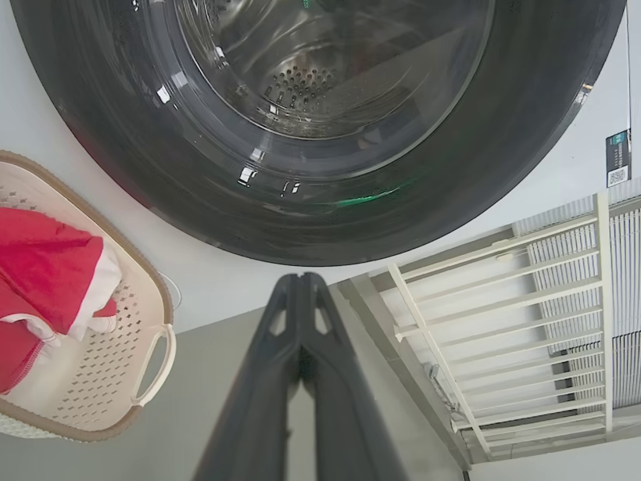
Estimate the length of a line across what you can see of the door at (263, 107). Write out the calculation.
Actual size ≈ 48.2 cm
Opposite edges: (55, 107), (580, 107)
Size in the image = 580 - 55 = 525 px
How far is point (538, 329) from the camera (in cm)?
194.0
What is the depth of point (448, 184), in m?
0.398
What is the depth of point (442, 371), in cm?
213.9
